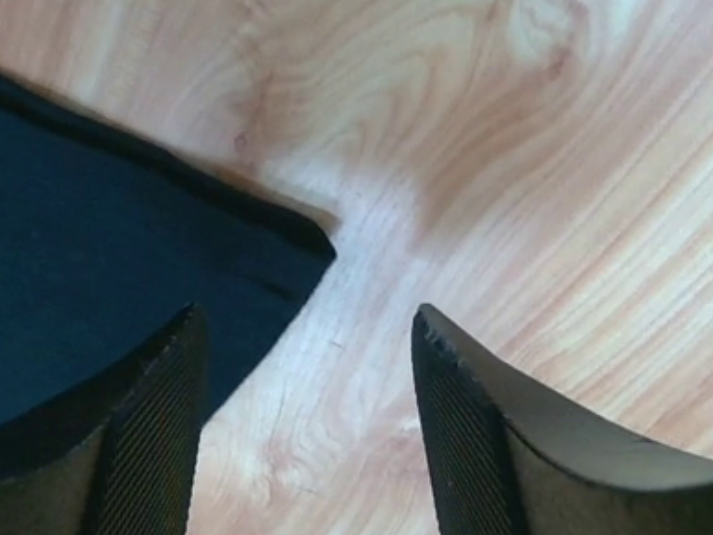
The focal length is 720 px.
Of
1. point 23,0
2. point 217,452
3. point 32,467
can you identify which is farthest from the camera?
point 217,452

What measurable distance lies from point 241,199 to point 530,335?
0.246 feet

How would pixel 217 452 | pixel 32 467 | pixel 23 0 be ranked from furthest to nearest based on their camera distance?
pixel 217 452 > pixel 23 0 > pixel 32 467

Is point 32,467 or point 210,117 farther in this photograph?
point 210,117

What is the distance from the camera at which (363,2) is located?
128mm

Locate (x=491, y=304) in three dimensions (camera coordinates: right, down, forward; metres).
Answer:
(0.031, 0.008, 0.167)

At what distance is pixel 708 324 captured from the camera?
16.8 cm

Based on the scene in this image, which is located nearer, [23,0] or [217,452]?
[23,0]

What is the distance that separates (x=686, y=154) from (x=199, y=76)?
0.317ft

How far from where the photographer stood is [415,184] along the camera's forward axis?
0.491 ft

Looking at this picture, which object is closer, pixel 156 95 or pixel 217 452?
pixel 156 95

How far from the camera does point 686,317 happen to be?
0.547 feet

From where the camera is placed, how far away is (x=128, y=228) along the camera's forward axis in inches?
6.24

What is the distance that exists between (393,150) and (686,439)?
112mm

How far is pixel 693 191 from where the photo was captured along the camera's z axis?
147 millimetres

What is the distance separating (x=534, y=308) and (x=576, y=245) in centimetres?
1.9

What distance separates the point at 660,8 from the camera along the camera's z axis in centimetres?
12.6

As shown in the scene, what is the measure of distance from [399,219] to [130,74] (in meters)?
0.06

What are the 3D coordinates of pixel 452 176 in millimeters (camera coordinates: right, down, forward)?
(20, -19, 148)

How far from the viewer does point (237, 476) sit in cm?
21.1

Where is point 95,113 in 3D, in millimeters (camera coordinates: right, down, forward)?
(-54, -32, 144)

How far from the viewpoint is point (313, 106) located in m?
0.14

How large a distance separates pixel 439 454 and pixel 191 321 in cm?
5.2
